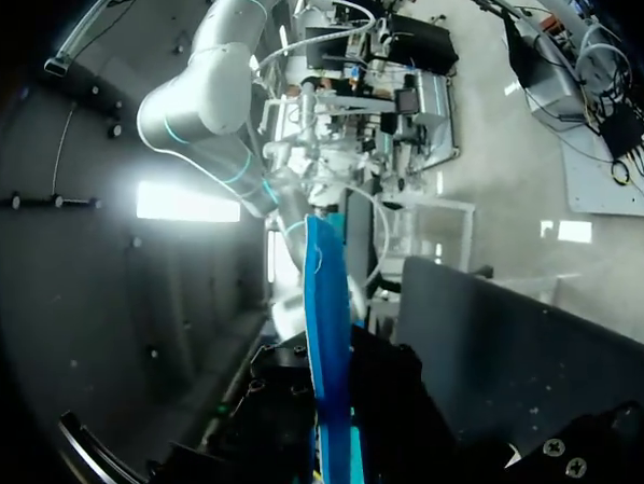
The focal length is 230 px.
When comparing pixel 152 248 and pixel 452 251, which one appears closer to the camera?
pixel 452 251

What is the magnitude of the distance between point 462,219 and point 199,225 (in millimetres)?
3519

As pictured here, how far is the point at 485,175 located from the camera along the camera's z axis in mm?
1102

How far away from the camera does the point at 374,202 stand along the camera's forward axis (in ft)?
3.98

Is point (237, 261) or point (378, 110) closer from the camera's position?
point (378, 110)

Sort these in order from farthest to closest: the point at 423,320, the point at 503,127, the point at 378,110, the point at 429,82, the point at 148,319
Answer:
the point at 148,319
the point at 378,110
the point at 429,82
the point at 503,127
the point at 423,320

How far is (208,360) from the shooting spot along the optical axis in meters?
3.38

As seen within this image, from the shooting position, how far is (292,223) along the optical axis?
19.58 inches

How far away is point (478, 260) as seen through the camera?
1.18 m

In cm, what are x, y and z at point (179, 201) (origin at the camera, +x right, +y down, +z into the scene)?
(-133.9, -38.4, 180.8)

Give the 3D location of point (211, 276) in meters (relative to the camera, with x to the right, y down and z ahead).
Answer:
(-1.996, 0.610, 3.740)

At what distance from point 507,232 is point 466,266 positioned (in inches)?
17.63

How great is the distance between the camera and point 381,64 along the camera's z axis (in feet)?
5.96

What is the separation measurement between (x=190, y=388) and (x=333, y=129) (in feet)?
15.97

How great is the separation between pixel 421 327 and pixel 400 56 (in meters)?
1.89

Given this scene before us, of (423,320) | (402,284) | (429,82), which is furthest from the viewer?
(429,82)

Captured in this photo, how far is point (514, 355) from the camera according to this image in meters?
0.19

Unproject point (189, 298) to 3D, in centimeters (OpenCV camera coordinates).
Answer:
(-211.7, 87.0, 309.2)

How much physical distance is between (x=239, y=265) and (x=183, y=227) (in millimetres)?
2079

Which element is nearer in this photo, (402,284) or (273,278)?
(402,284)

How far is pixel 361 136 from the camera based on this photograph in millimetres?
3527

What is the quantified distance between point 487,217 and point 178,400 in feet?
13.97

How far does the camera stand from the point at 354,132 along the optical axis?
11.661 ft
